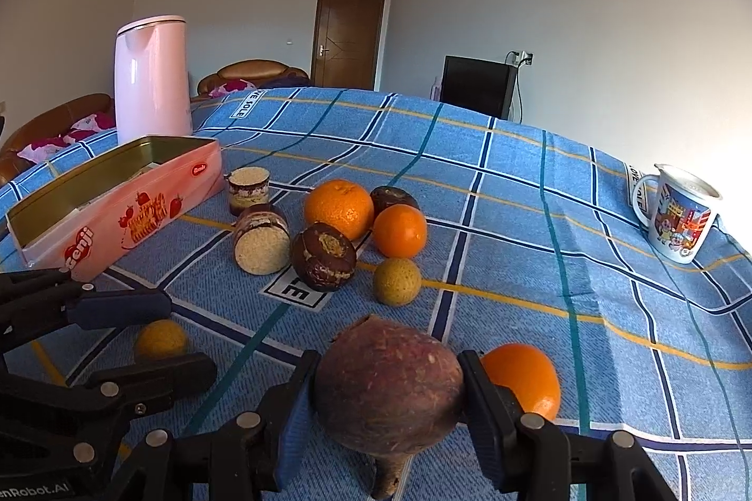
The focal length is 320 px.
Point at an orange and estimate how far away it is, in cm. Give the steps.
Pixel: (341, 205)
Endpoints: (308, 196), (373, 218)
Apparent span = √((373 - 308)² + (218 - 196)²) = 69 px
Physical span ≈ 4.5 cm
Distance = focal length · physical span / apparent span = 320 · 4.5 / 69 = 20.9 cm
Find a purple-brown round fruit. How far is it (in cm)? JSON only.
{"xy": [387, 385], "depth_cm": 8.6}
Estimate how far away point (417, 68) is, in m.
2.712
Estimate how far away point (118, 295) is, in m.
0.114
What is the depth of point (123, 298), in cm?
11.5
